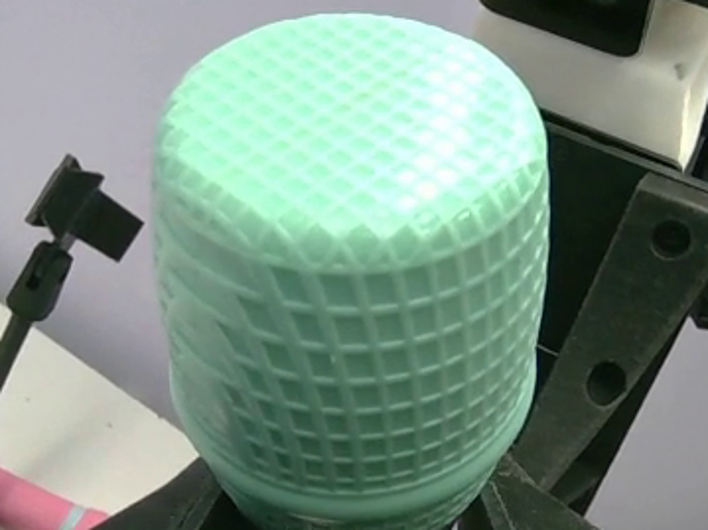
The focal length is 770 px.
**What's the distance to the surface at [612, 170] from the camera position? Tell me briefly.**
Measured from the camera, the surface at [612, 170] is 0.171 metres away.

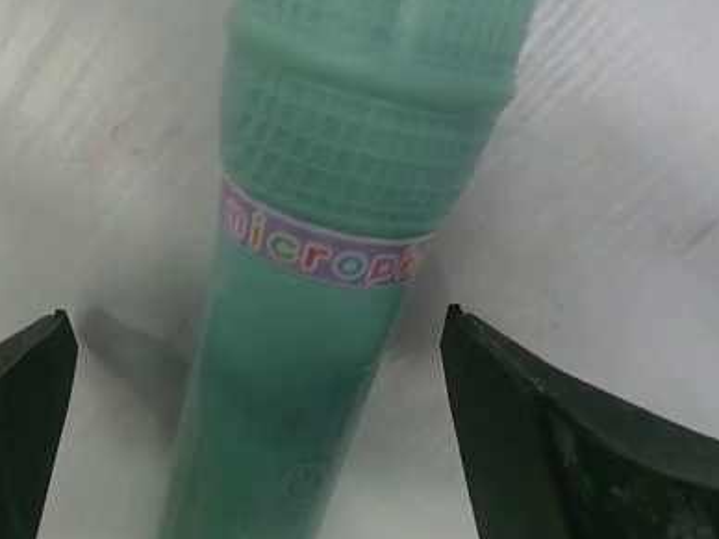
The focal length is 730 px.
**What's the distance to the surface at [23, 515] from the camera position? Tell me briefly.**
Measured from the camera, the surface at [23, 515] is 0.116 metres away.

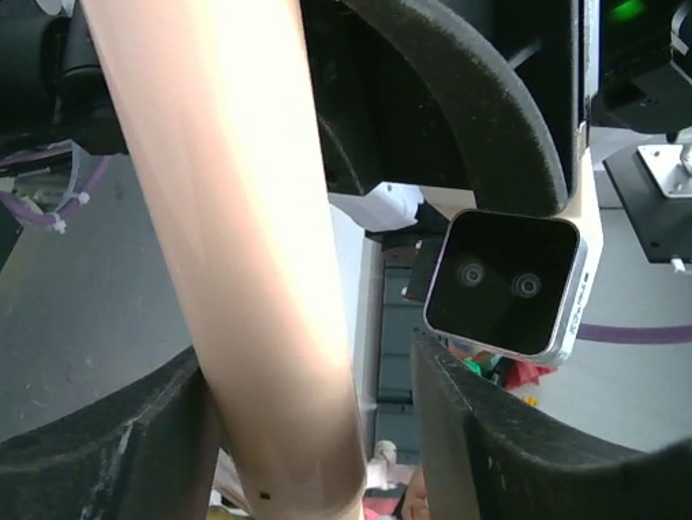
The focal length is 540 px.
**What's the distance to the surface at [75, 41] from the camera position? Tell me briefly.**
Measured from the camera, the surface at [75, 41] is 0.253 metres away.

